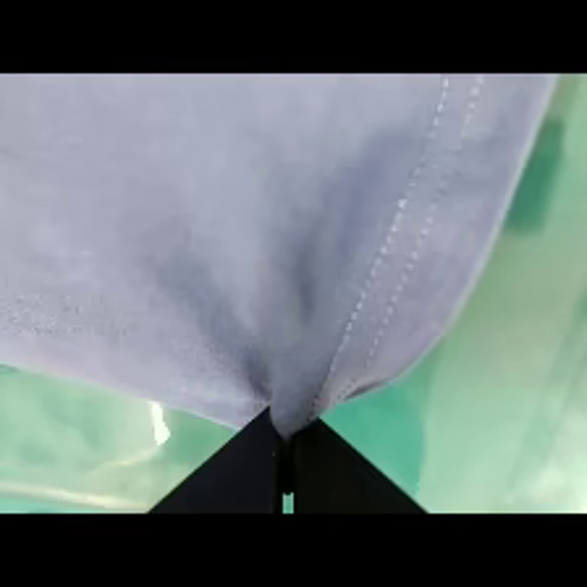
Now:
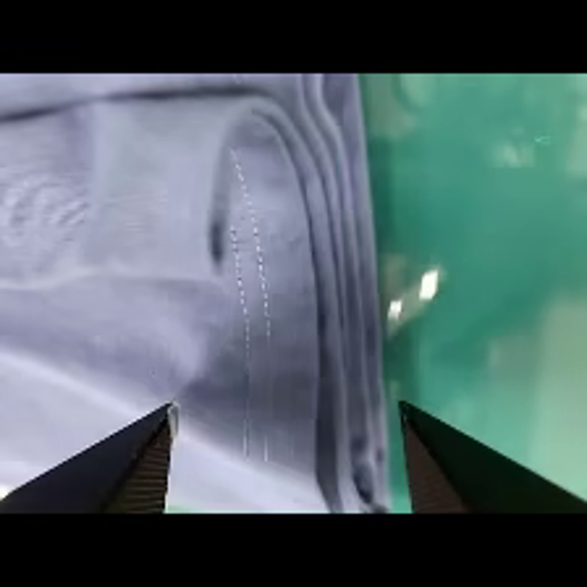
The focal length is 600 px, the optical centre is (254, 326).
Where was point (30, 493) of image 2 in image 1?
on the gripper
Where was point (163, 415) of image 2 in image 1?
on the gripper
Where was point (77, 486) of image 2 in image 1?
on the gripper
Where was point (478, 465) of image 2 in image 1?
on the gripper
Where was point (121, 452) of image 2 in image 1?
on the gripper
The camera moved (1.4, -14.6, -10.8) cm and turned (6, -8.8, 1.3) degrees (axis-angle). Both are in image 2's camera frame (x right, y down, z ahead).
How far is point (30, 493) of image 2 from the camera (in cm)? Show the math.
Match in image 1: it moves with the camera, so can't triangulate
Depth ≈ 11.3 cm
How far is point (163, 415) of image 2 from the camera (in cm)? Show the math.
Match in image 1: it moves with the camera, so can't triangulate
Depth ≈ 15.9 cm
